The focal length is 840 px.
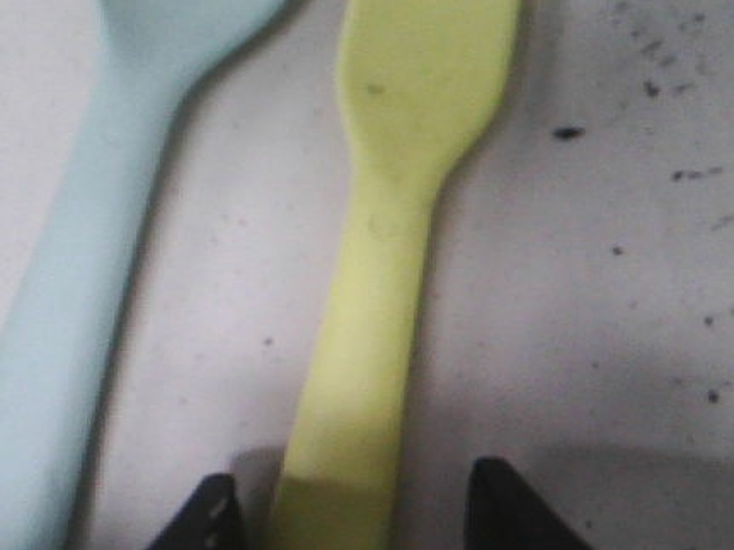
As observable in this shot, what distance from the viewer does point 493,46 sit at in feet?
0.400

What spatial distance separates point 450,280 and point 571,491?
37mm

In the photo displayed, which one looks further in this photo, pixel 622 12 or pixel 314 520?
pixel 622 12

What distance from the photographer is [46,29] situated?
0.127 meters

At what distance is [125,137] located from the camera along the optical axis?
121mm

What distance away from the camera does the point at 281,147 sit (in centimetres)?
12.8

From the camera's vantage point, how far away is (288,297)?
0.127 metres

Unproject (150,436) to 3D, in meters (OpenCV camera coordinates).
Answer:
(-0.033, 0.025, 0.126)

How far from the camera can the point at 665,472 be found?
4.96 inches

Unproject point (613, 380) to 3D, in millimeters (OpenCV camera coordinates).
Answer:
(38, 16, 128)

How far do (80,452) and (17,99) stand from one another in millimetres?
54

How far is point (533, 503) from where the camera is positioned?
99mm

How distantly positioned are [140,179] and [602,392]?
7.6 cm

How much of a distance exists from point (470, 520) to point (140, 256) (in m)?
0.062

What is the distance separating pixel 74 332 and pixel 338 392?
0.132 ft

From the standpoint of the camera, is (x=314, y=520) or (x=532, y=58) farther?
(x=532, y=58)

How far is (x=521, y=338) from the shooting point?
0.421 ft

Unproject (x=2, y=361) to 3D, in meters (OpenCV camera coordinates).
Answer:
(-0.054, 0.013, 0.124)

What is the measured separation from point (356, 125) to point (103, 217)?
39 millimetres

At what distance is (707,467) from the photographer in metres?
0.125
